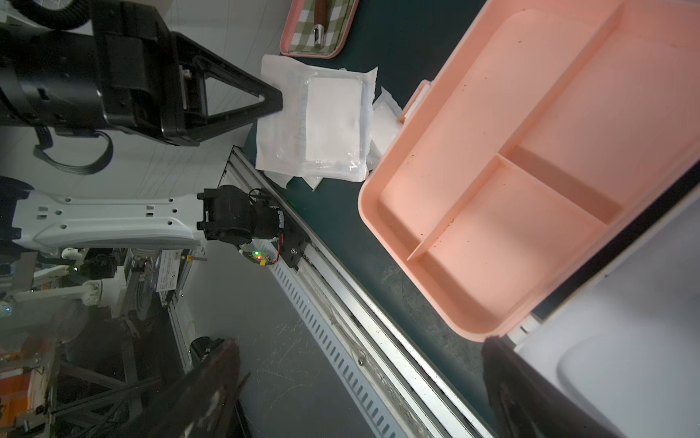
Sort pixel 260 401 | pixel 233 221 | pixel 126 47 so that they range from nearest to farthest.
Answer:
1. pixel 126 47
2. pixel 233 221
3. pixel 260 401

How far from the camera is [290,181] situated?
20.69 inches

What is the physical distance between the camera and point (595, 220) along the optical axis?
149mm

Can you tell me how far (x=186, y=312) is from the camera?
2.459 feet

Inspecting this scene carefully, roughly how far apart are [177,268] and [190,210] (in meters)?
0.565

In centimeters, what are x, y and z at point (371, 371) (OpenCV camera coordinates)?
(2.3, 20.9, 35.1)

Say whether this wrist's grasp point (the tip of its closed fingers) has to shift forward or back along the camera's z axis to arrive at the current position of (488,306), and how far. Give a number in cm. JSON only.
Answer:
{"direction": "forward", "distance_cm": 9.2}

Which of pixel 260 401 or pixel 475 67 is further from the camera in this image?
pixel 260 401

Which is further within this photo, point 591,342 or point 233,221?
point 233,221

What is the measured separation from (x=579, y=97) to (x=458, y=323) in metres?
0.172

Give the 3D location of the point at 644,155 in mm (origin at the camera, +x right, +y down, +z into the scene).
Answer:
(177, -34, 149)

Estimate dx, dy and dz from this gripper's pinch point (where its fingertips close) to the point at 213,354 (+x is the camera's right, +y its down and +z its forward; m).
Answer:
(-0.051, -0.004, -0.007)

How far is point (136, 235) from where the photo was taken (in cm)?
36.9

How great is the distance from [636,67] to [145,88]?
31.2cm

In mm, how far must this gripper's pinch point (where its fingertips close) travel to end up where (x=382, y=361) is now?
288

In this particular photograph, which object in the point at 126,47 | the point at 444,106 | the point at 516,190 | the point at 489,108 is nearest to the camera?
the point at 126,47

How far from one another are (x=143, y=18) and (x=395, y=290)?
13.64 inches

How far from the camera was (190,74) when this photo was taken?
178 millimetres

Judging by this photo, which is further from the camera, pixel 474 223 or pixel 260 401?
pixel 260 401

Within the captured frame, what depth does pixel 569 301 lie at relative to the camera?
0.506 ft

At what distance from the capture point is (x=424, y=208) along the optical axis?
0.229 meters

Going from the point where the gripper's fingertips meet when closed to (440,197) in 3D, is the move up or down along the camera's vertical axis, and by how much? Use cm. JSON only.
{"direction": "up", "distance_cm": 6.6}

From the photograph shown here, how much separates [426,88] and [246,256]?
1.539 ft

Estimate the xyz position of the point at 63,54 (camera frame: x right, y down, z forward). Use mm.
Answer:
(-176, -90, 148)

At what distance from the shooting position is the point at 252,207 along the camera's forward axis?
444 millimetres

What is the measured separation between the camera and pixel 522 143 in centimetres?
18.9
